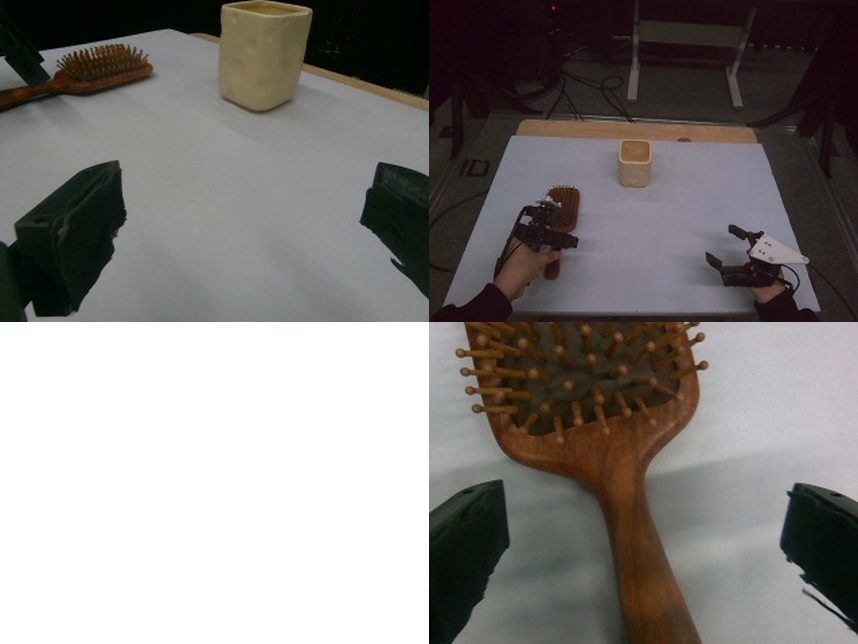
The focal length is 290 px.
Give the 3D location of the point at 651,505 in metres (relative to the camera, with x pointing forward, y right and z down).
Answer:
(0.126, 0.003, 0.010)

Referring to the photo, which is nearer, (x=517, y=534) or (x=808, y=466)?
(x=517, y=534)

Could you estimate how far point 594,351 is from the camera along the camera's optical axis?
10.2cm

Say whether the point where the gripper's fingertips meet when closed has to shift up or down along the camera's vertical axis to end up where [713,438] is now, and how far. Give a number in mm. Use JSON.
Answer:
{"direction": "up", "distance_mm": 26}

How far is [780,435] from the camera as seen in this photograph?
0.448 feet

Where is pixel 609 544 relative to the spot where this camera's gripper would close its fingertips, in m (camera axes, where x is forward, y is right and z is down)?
(0.010, -0.015, 0.019)

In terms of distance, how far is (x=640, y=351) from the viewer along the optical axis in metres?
0.10

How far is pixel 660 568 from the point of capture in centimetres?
10.8

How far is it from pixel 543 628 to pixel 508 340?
0.12 meters

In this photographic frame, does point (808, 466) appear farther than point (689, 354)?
Yes

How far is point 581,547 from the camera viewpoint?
0.12 meters

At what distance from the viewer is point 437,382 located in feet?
0.37

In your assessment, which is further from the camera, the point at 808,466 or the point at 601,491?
the point at 808,466

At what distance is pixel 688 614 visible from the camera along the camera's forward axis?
0.11m

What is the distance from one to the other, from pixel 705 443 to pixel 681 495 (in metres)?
0.03

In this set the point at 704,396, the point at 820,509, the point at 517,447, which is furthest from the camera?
the point at 704,396

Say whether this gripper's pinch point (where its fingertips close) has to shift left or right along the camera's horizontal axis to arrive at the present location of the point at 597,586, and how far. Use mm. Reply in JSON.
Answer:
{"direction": "left", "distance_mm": 20}

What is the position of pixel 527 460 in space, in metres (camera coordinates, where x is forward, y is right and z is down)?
(0.104, -0.043, -0.008)

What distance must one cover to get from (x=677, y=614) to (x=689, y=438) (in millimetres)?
72

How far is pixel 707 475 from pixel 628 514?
0.04 m

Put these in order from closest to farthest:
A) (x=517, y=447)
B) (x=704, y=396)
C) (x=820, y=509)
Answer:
(x=820, y=509) < (x=517, y=447) < (x=704, y=396)

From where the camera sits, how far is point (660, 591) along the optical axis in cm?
10.7

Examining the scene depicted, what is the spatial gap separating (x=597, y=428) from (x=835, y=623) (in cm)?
13.6

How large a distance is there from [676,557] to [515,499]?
7.3cm

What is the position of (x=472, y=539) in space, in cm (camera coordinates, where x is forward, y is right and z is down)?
(7.1, -4.4, 1.5)

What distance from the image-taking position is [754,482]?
0.13 meters

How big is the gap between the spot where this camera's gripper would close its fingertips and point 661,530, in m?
0.02
